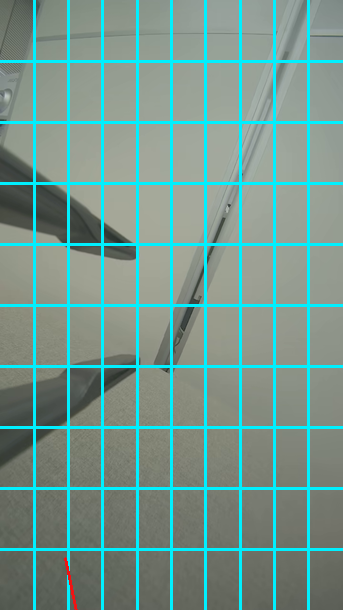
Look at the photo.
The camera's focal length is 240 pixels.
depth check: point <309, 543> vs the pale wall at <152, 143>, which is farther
The pale wall at <152, 143>
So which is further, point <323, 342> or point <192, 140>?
Point <192, 140>
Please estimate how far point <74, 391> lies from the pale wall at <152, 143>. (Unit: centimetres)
~86.1 centimeters
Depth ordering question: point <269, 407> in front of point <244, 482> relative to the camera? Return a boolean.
False
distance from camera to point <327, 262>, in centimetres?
~57.8 centimeters
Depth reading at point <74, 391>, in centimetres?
~7.6 centimeters
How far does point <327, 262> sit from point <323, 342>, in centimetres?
~20.1 centimeters
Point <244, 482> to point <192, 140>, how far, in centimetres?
~81.8 centimeters
